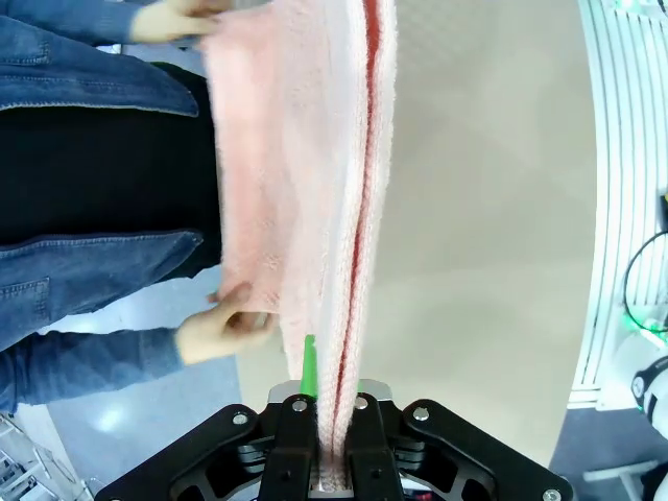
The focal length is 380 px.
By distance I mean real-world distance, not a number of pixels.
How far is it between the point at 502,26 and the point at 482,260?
35.1 centimetres

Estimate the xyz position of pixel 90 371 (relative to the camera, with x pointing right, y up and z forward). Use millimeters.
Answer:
(-316, -148, 407)

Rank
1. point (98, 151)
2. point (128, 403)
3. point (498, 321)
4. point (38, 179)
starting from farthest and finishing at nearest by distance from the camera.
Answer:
1. point (128, 403)
2. point (498, 321)
3. point (98, 151)
4. point (38, 179)

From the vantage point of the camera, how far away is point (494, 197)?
0.500 meters

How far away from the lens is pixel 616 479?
1363 mm

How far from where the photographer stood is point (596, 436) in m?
1.391

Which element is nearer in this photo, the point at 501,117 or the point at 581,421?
the point at 501,117

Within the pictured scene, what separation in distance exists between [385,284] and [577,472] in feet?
6.031

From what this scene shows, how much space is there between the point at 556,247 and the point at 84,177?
24.60 inches

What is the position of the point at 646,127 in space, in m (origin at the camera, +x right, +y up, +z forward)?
(0.601, 0.248, 0.514)

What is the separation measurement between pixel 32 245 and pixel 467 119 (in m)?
0.557

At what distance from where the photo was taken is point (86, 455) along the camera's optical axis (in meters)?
2.474

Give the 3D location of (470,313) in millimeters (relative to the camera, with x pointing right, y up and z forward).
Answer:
(207, -86, 543)

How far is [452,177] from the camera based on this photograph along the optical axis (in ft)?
1.675

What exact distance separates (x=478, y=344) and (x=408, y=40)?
472 mm

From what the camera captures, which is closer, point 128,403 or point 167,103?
point 167,103

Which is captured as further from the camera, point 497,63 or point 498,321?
point 498,321

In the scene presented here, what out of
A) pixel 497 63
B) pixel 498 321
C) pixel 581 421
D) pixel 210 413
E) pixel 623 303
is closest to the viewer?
pixel 497 63

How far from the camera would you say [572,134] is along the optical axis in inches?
17.61

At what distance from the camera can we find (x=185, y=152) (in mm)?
516

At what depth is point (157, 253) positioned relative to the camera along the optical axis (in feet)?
1.563

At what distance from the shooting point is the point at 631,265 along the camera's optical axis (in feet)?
1.889

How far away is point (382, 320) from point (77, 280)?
1.427 ft
